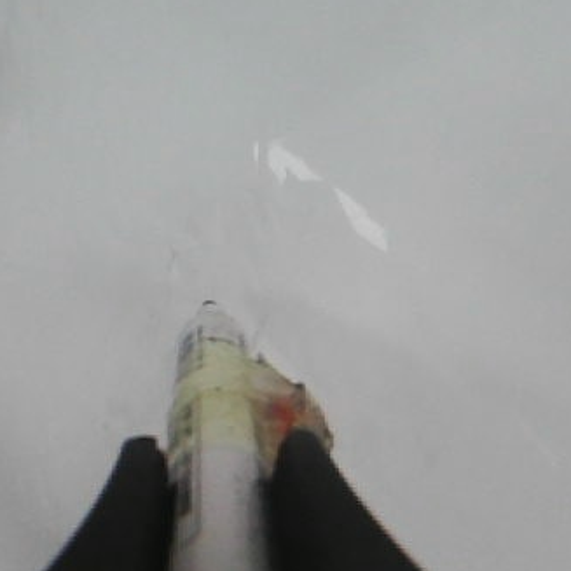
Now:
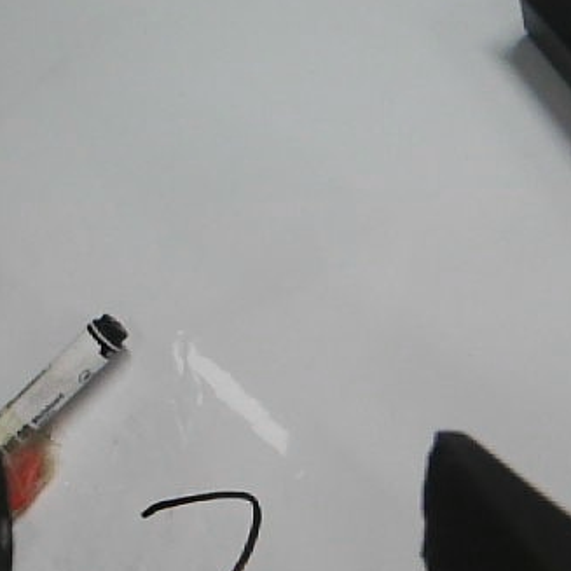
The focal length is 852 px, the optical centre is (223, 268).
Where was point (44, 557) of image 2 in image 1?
[105, 406]
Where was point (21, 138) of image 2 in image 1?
out of view
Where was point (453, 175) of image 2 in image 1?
out of view
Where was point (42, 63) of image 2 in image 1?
out of view
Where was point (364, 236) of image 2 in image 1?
out of view
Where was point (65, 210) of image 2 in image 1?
out of view
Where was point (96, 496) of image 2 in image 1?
[164, 329]
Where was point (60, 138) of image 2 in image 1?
out of view
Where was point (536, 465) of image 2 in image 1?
out of view
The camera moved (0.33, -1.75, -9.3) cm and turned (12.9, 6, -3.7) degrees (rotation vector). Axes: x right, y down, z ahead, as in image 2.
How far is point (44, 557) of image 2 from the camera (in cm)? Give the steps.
Same point in image 1: (105, 406)
Lens distortion: small
With the camera's turn undone = (105, 406) rotated by (-12.9, -6, 3.7) degrees = (-15, 608)
Shift in x = -15 - 44 = -59 px
Pixels from centre = -15 - 223 = -238 px
Depth = (focal length * move right - pixels from centre * move ahead) / shift = (852 * 0.33 - (-238) * (-9.3)) / (-59) = (281.16 - 2213.4) / (-59) = -1932.24 / (-59) = 32.7 cm
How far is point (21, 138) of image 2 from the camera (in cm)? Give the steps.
Same point in image 1: out of view, so can't triangulate
Estimated depth ≈ 42.4 cm
